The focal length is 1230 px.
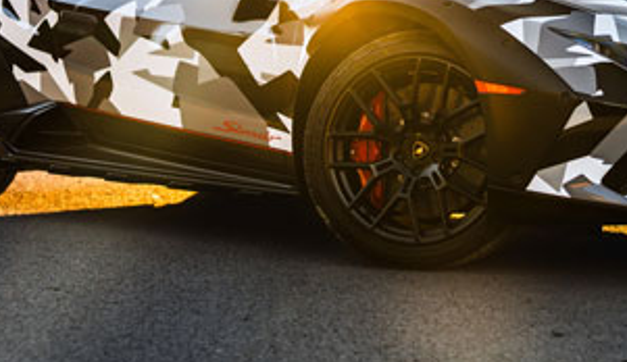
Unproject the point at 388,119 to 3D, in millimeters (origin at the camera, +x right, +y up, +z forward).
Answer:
(232, 190, 3790)

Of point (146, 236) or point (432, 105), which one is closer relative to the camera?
point (432, 105)

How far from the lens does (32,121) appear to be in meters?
5.06

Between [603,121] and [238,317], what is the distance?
3.73 ft

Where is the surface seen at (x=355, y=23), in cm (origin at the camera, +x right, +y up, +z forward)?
(13, 50, 392)

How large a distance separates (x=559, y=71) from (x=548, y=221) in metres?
0.43

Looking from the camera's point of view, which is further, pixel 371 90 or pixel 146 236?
pixel 146 236

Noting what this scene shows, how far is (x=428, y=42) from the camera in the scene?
12.2ft

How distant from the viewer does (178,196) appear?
19.3 ft

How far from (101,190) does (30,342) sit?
10.2 feet

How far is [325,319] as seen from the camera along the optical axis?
10.9 feet

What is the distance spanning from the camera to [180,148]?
448 centimetres

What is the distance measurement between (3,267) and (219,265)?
706mm

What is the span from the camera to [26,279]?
393 centimetres

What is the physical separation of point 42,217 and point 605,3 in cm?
267

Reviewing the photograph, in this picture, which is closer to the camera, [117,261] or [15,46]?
[117,261]

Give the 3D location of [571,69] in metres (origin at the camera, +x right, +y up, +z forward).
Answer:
(0.73, 0.31, 3.43)

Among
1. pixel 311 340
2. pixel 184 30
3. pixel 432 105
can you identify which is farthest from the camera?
pixel 184 30

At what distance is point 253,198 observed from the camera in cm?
580

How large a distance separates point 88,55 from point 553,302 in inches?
87.8

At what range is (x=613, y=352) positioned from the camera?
294 centimetres

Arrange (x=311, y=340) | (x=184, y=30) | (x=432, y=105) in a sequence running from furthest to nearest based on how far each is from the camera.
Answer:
(x=184, y=30) > (x=432, y=105) > (x=311, y=340)

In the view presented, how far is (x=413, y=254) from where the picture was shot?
12.5 feet
